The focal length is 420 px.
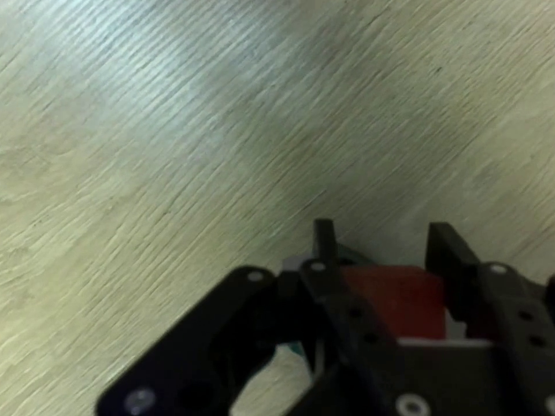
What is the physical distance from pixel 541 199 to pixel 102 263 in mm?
253

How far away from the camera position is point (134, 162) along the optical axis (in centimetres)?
23.0

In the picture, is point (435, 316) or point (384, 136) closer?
point (435, 316)

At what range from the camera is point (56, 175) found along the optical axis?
0.229 m

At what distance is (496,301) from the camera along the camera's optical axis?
101 mm

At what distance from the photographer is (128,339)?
0.241 m

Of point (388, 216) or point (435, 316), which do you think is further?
point (388, 216)

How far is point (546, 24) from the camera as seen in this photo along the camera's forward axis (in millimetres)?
231

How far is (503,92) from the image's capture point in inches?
9.22

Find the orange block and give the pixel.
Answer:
(403, 303)

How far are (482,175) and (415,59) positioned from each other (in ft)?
0.251

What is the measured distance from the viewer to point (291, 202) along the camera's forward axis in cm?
23.7

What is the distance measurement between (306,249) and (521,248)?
5.04 inches

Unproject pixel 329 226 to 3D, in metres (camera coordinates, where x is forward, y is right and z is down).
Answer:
(0.156, 0.019, 0.007)

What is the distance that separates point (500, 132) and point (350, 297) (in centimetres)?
18.5

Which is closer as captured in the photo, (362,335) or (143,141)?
(362,335)

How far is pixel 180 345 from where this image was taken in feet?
0.305

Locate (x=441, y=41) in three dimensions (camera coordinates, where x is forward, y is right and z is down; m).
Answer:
(0.230, 0.090, -0.092)
